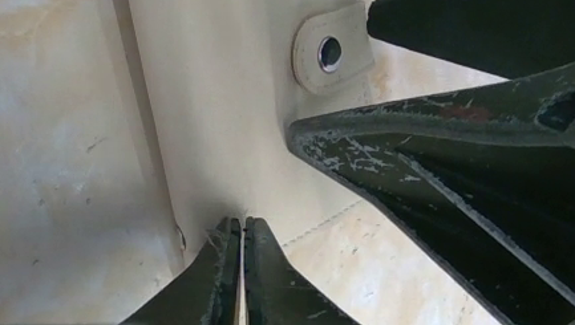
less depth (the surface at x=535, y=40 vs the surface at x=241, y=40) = the surface at x=241, y=40
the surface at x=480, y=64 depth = 0.18 m
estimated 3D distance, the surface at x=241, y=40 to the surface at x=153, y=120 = 0.03 m
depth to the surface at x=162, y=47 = 0.13 m
